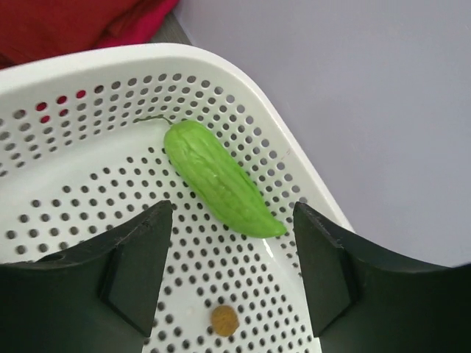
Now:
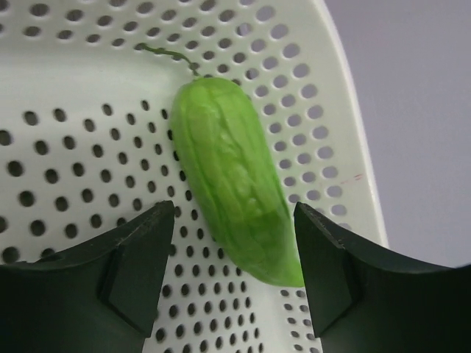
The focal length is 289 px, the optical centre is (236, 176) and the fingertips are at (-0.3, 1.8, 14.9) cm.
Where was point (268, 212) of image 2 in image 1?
[235, 191]
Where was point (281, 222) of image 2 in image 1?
[247, 195]
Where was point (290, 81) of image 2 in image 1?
[228, 107]
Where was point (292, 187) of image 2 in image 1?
[258, 170]
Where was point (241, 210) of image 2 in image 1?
[217, 194]
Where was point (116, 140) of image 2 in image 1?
[139, 174]
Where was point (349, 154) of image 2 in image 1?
[276, 139]
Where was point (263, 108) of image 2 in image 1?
[222, 126]
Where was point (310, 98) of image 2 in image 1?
[243, 113]
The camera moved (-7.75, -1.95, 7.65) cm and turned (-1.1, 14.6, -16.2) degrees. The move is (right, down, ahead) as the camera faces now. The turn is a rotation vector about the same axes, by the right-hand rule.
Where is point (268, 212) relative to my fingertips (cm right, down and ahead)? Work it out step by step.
Same point in image 1: (235, 191)
Lens distortion: small
With the camera's turn undone = (235, 191) rotated by (1.1, -14.6, 16.2) degrees = (157, 174)
Parallax in x = 157 − 268 = -111 px
Pixels from centre = 157 − 236 = -79 px
Depth = (focal length × move right − pixels from centre × move ahead) ÷ parallax = (289 × (-7.75) − (-79) × 7.65) ÷ (-111) = (-2239.75 − (-604.35)) ÷ (-111) = -1635.4 ÷ (-111) = 14.7 cm
Right of the camera = (x − centre x) × depth ÷ focal length = (268 − 236) × 14.7 ÷ 289 = 1.6 cm
Down from the camera = (y − centre y) × depth ÷ focal length = (212 − 176) × 14.7 ÷ 289 = 1.8 cm
From the fingertips = (right, down, depth) − fingertips = (1.6, 1.8, 14.7) − (-0.3, 1.8, 14.9) = (1.9, 0.0, -0.2) cm
If I closed now, would that point be between the fingertips? yes
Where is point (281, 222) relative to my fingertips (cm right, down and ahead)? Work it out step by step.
Same point in image 1: (247, 195)
Lens distortion: small
With the camera's turn undone = (247, 195) rotated by (1.1, -14.6, 16.2) degrees = (168, 182)
Parallax in x = 168 − 281 = -113 px
Pixels from centre = 168 − 236 = -68 px
Depth = (focal length × move right − pixels from centre × move ahead) ÷ parallax = (289 × (-7.75) − (-68) × 7.65) ÷ (-113) = (-2239.75 − (-520.2)) ÷ (-113) = -1719.55 ÷ (-113) = 15.2 cm
Right of the camera = (x − centre x) × depth ÷ focal length = (281 − 236) × 15.2 ÷ 289 = 2.4 cm
Down from the camera = (y − centre y) × depth ÷ focal length = (222 − 176) × 15.2 ÷ 289 = 2.4 cm
From the fingertips = (right, down, depth) − fingertips = (2.4, 2.4, 15.2) − (-0.3, 1.8, 14.9) = (2.7, 0.6, 0.3) cm
If I closed now, would that point be between the fingertips? maybe
